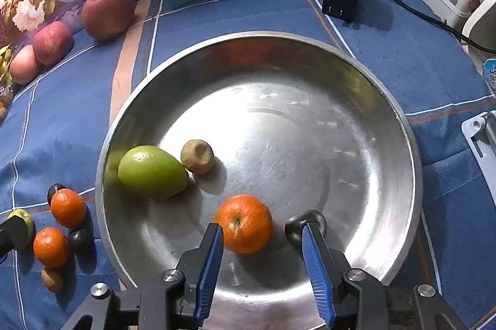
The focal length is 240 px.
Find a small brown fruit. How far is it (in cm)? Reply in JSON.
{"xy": [197, 155], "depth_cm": 16.7}
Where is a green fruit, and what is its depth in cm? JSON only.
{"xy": [148, 169], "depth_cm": 15.5}
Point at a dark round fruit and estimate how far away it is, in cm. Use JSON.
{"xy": [79, 239], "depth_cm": 15.8}
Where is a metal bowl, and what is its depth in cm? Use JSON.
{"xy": [302, 128], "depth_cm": 19.0}
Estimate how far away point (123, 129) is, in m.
0.173
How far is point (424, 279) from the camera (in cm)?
14.1
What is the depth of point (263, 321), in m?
0.132
